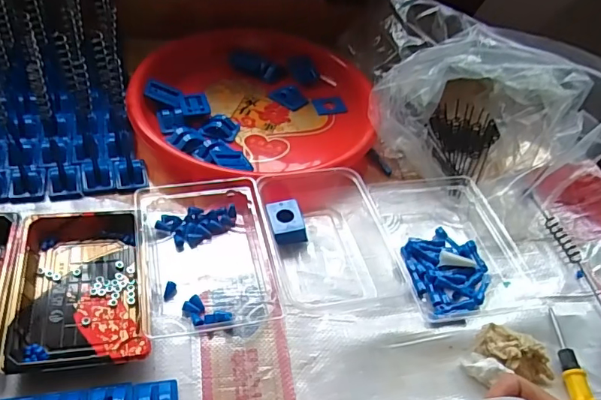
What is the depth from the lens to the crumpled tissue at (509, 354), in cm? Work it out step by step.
Opposite edges: (476, 334), (554, 375)
Actual size across the view ~ 7.4 cm
Size in pixels = sqrt((554 - 476)**2 + (375 - 334)**2) = 88 px
Focal length ~ 480 px
Depth = focal length * actual size / size in pixels = 480 * 7.4 / 88 = 40.4 cm
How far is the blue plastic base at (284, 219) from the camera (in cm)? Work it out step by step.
Opposite edges: (281, 200), (292, 244)
Actual size across the view ~ 4.5 cm
Size in pixels = sqrt((292 - 281)**2 + (244 - 200)**2) = 45 px
Depth = focal length * actual size / size in pixels = 480 * 4.5 / 45 = 48.0 cm
